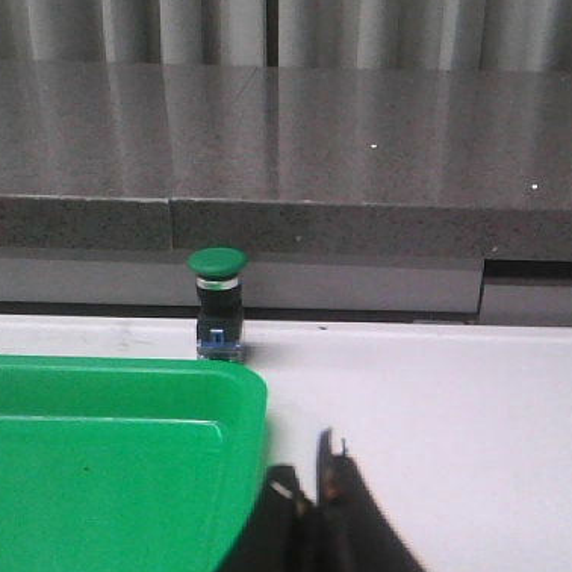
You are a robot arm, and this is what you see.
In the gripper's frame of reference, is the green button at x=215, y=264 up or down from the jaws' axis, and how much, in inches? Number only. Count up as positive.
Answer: -2.4
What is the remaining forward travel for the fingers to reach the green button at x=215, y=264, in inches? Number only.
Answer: 13.7
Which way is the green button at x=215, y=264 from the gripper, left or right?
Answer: left
